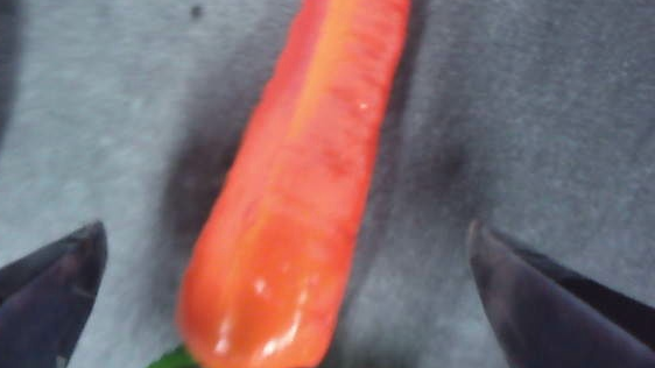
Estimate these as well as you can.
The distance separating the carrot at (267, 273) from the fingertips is 0.020 m.
